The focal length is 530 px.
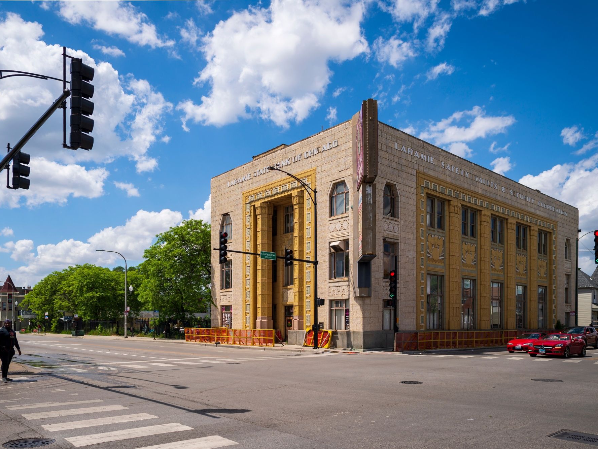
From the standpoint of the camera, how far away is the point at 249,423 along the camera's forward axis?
9.57 m

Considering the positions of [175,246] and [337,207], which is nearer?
[337,207]

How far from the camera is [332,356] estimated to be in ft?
92.4

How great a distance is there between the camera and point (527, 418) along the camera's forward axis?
34.5 feet

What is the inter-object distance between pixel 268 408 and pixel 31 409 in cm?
498

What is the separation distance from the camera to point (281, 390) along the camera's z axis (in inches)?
555

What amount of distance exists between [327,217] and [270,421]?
2817 cm

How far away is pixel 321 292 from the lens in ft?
123

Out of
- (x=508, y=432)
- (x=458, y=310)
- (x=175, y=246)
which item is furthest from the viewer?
(x=175, y=246)

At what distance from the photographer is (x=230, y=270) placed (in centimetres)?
4723

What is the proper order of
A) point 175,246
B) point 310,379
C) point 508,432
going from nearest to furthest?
point 508,432 < point 310,379 < point 175,246

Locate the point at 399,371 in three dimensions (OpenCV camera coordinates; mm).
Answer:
(3730, 5413, 19712)

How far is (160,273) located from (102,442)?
45.2m

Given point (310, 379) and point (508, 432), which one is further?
point (310, 379)

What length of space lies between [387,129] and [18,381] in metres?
27.7

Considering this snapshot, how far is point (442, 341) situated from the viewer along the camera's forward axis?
35539 mm

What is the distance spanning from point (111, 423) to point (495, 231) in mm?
45783

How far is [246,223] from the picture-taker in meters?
45.4

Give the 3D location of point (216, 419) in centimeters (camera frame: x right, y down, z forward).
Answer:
(-153, 363, 983)

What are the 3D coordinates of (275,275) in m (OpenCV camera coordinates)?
(-1.97, 4.22, 44.31)

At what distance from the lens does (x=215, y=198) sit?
5012cm

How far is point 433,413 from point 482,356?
19.6 meters

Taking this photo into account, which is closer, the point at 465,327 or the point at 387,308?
the point at 387,308
